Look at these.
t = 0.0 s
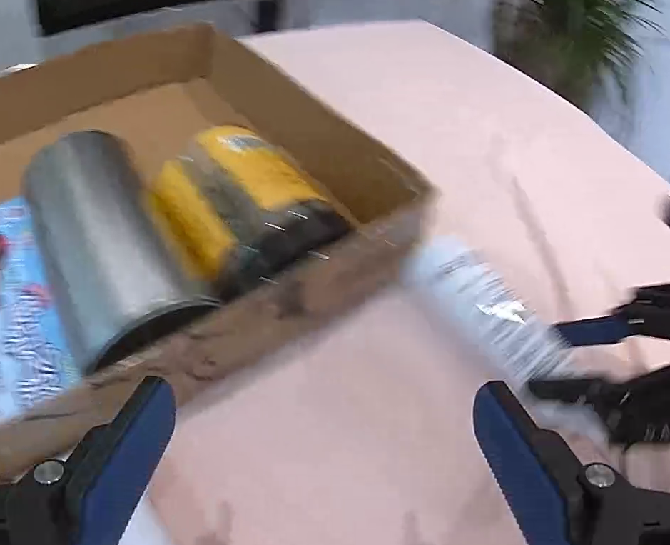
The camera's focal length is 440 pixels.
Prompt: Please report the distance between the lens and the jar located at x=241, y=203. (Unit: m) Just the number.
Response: 0.245

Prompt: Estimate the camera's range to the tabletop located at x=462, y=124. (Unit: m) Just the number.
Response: 0.493

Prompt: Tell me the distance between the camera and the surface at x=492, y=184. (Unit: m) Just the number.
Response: 0.422

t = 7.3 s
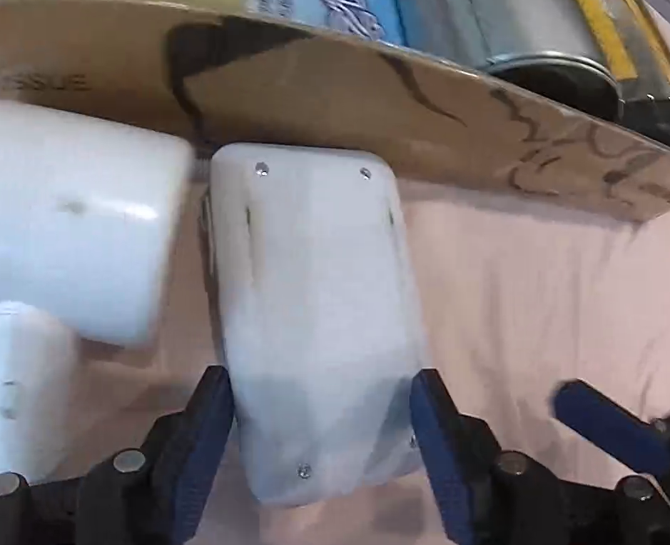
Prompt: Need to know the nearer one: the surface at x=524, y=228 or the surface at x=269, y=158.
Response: surface at x=269, y=158

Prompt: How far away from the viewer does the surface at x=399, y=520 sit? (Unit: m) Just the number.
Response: 0.150

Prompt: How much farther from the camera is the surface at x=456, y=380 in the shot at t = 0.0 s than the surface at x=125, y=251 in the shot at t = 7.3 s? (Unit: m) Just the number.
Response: 0.182

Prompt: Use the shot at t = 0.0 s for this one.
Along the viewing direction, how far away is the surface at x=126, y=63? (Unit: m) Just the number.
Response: 0.391

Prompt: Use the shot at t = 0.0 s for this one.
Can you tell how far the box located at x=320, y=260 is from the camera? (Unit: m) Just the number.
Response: 0.222

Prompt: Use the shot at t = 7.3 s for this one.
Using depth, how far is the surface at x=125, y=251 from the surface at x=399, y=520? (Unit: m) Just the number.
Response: 0.138

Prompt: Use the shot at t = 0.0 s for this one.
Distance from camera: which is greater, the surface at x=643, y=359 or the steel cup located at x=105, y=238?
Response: surface at x=643, y=359

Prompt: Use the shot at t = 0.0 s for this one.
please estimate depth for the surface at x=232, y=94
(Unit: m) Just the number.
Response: 0.414

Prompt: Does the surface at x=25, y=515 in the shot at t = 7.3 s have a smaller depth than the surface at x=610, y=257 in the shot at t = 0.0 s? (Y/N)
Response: Y

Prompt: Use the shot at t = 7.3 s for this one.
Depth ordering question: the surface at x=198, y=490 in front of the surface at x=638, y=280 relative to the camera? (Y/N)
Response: Y

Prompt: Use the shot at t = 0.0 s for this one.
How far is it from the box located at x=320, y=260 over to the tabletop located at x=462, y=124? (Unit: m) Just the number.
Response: 0.360

